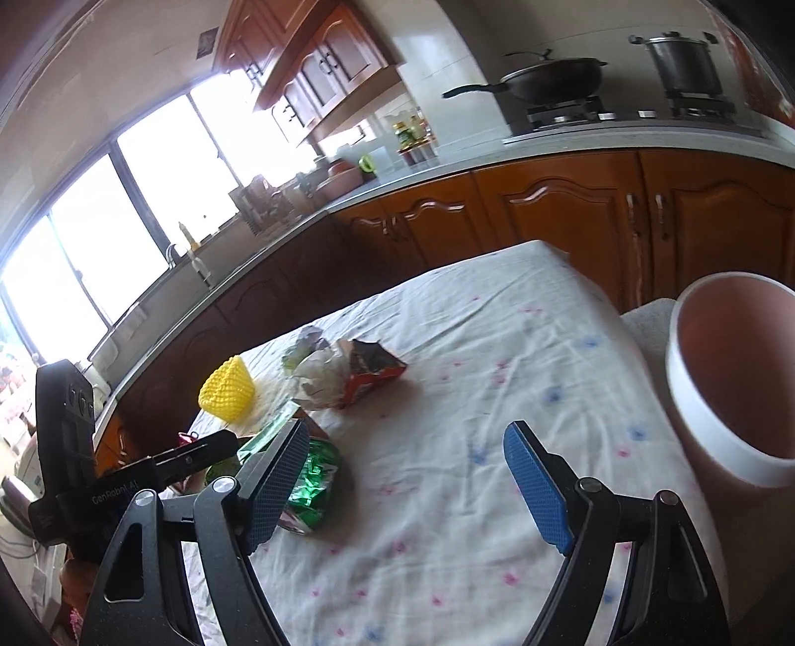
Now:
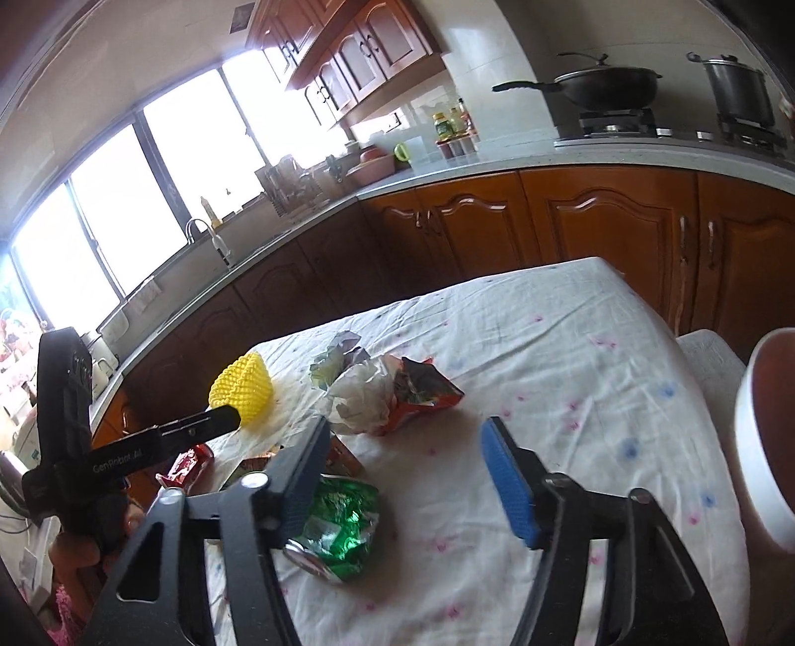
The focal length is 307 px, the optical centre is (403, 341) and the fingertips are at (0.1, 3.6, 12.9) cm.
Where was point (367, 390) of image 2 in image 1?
[327, 370]
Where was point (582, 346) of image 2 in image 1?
[511, 315]
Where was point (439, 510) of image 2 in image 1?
[388, 461]
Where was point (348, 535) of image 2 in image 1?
[312, 486]
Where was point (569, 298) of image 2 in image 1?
[503, 278]
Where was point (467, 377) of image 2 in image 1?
[413, 353]
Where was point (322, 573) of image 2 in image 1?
[294, 525]
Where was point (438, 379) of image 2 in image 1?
[386, 357]
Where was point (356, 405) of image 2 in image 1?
[319, 384]
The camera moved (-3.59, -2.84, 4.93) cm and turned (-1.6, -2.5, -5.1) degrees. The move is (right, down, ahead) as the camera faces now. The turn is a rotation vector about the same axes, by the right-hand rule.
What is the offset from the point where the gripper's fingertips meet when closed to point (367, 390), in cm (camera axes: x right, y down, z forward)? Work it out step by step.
In image 1: (327, 370)
Lens distortion: small
Corrected for the turn = (327, 370) rotated by (1.6, 2.5, 5.1) degrees = (339, 355)
Parallax in y = 355 - 390 = -35 px
Pixels from centre = 355 - 341 = 14 px
Depth = (focal length · move down - pixels from centre · move ahead) / parallax = (307 · (-2.84) - 14 · 4.93) / (-35) = (-871.88 - 69.02) / (-35) = -940.9 / (-35) = 26.9 cm
Right of the camera = (x - centre x) · depth / focal length = (367 - 403) · 26.9 / 307 = -3.2 cm
Down from the camera = (y - centre y) · depth / focal length = (390 - 341) · 26.9 / 307 = 4.3 cm
Offset = (right, down, depth) - fingertips = (-3.2, 4.3, 26.9) - (0.1, 3.6, 12.9) = (-3.3, 0.7, 14.0) cm
Would the fingertips close on that exact spot? no
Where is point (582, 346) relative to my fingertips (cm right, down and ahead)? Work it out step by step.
In image 1: (511, 315)
Lens distortion: too large to triangulate
Depth by eye ≈ 24.5 cm
Right of the camera ≈ 16.3 cm
Down from the camera ≈ 0.5 cm
Offset = (right, down, depth) - fingertips = (16.3, 0.5, 24.5) - (0.1, 3.6, 12.9) = (16.2, -3.1, 11.6) cm
Would the fingertips close on that exact spot? no
